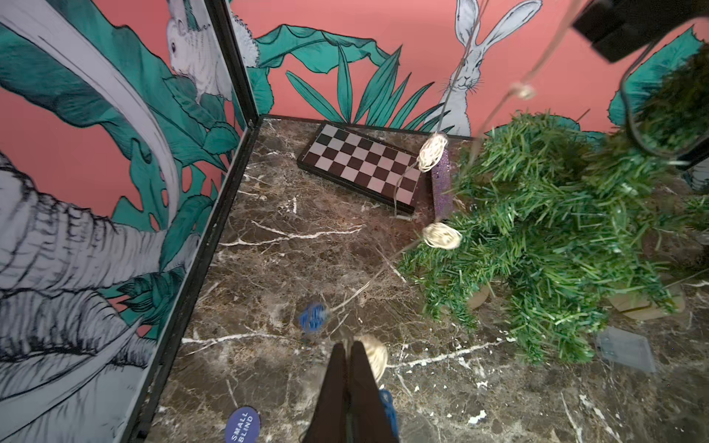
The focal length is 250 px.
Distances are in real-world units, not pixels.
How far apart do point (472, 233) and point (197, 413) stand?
43.6cm

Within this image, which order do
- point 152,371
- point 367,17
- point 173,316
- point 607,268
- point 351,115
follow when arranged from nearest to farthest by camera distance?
1. point 607,268
2. point 152,371
3. point 173,316
4. point 367,17
5. point 351,115

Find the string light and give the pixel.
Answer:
(441,236)

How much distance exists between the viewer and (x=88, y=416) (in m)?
0.32

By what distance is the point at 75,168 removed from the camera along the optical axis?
0.890 feet

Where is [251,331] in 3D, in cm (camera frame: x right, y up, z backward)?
(-16.1, -18.2, -41.3)

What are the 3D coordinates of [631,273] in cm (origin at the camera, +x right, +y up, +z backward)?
(21.7, -4.2, -19.0)

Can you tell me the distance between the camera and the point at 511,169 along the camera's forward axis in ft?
0.72

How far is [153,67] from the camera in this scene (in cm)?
36.6

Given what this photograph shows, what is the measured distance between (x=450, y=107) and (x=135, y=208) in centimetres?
68.8

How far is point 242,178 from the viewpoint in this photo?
0.56 metres

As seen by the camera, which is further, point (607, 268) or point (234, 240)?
point (234, 240)

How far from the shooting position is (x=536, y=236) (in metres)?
0.23

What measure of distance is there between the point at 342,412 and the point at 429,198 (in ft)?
1.78

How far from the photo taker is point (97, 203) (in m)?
0.30

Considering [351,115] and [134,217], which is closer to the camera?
[134,217]

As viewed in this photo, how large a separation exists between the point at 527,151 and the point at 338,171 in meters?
0.38

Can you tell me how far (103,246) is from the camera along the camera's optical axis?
12.41 inches
